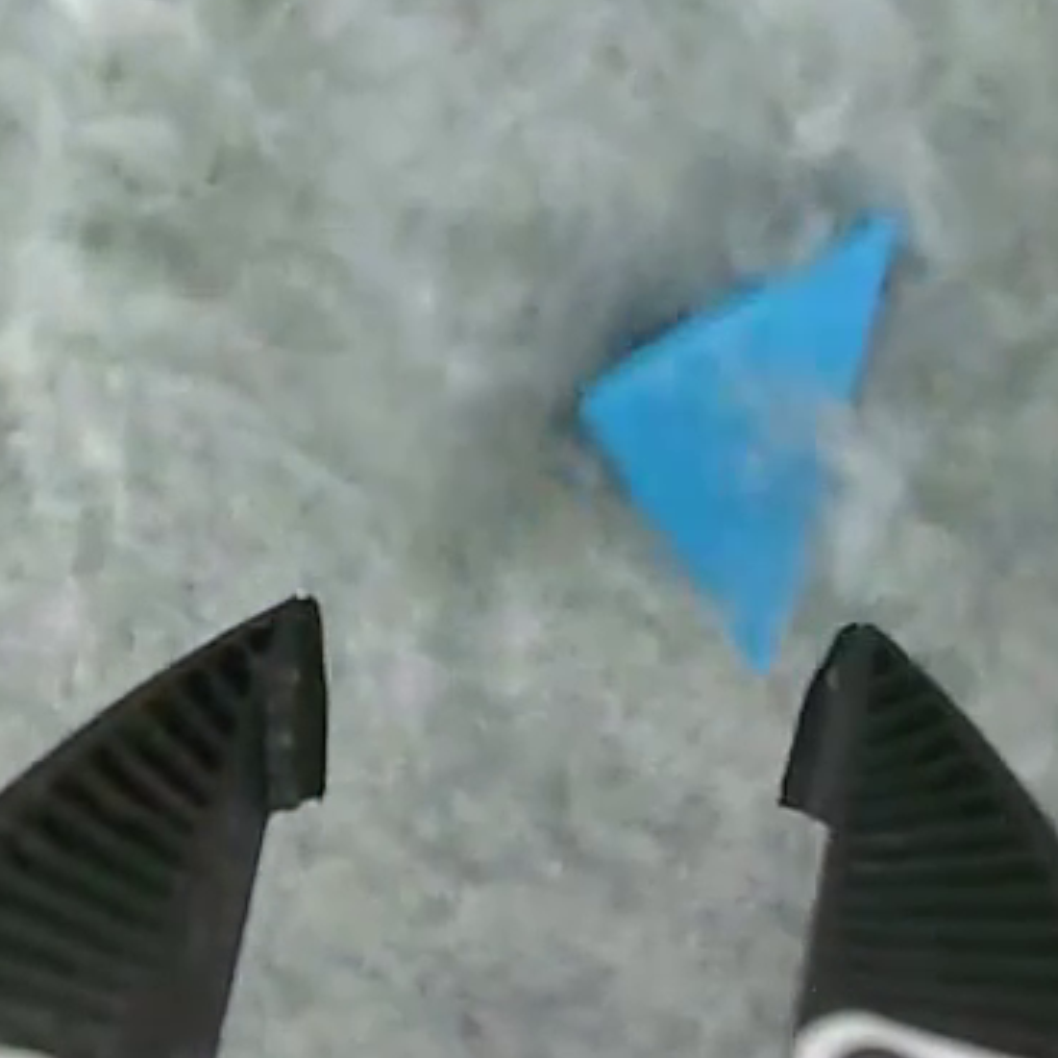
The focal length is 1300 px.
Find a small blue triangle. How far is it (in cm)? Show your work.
Pixel: (748, 425)
Endpoints: (599, 375), (817, 442)
Apparent size = √((817 - 599)² + (442 - 375)²) = 228 px
Actual size ≈ 2.4 cm
Distance = focal length · actual size / apparent size = 1300 · 2.4 / 228 = 13.7 cm
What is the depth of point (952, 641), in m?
0.147
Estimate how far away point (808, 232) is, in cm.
12.8
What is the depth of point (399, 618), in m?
0.146
